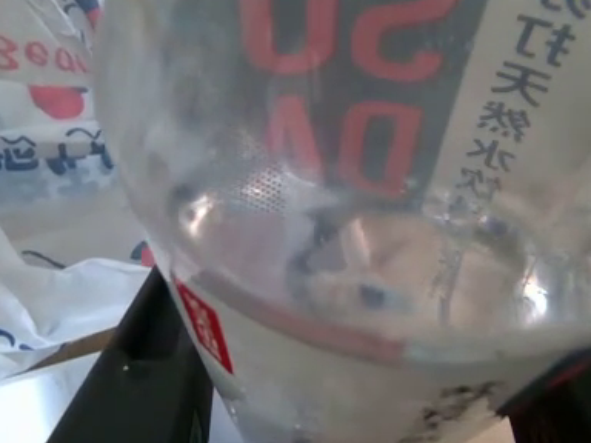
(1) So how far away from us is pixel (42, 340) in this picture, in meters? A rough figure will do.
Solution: 0.14m
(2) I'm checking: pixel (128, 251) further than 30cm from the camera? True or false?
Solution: false
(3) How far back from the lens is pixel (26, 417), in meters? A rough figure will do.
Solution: 0.14m
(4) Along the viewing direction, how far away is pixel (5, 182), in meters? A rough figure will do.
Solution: 0.20m
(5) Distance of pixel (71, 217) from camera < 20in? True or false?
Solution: true
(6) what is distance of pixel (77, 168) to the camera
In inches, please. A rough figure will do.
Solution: 9in
